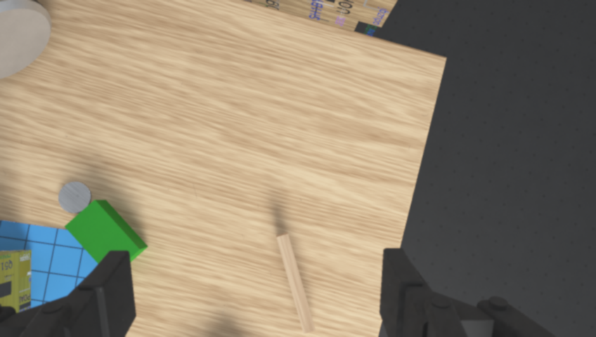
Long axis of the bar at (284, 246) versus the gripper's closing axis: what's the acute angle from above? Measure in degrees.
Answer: 74
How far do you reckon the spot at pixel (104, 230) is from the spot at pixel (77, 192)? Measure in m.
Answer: 0.044
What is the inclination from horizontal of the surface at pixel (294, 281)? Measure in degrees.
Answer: 0
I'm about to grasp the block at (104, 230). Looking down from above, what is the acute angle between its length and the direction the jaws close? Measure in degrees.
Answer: 48
